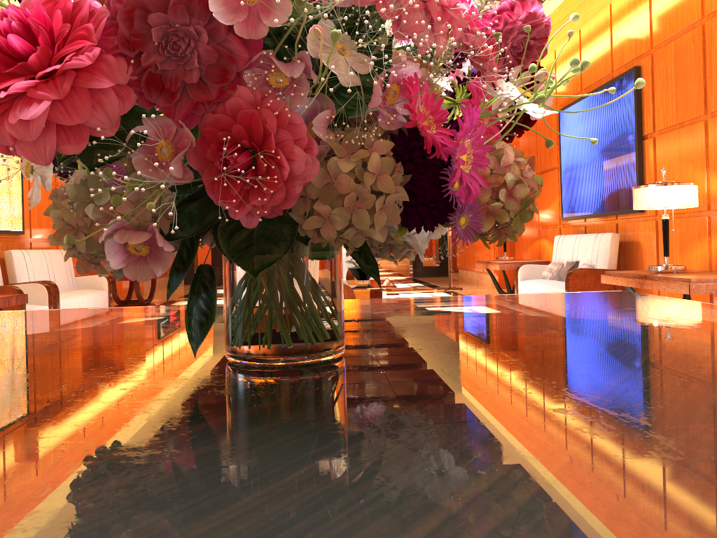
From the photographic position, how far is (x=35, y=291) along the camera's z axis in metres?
6.32

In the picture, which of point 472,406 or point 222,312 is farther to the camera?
point 222,312

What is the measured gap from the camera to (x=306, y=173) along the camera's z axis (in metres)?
0.51

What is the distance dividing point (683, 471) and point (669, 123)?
20.0ft

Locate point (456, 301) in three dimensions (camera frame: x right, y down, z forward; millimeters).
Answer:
(218, 128, 1383)

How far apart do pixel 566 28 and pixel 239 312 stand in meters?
8.37

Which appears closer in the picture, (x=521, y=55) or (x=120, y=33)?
(x=120, y=33)

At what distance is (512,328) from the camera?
3.04 ft

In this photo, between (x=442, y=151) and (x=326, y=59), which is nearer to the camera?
(x=326, y=59)

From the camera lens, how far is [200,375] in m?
0.65

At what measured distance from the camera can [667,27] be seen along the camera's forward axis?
18.6 ft

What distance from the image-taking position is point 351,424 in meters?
0.45

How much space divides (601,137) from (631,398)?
7.02 meters

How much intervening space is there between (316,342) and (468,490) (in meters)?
0.37

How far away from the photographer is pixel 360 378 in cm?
61

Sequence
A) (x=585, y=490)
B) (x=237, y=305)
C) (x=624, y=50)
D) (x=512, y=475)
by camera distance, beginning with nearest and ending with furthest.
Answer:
(x=585, y=490)
(x=512, y=475)
(x=237, y=305)
(x=624, y=50)

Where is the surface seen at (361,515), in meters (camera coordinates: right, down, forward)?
(0.00, 0.13, 0.30)

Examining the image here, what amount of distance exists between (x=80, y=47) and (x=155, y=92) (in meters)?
0.07

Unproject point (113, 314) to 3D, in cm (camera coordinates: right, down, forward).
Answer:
(-51, 15, 130)

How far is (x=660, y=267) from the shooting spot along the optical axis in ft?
15.3

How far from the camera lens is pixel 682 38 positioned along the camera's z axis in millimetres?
5452

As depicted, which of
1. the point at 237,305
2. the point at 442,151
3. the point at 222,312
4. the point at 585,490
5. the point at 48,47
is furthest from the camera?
the point at 222,312

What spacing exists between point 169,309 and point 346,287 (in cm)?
335
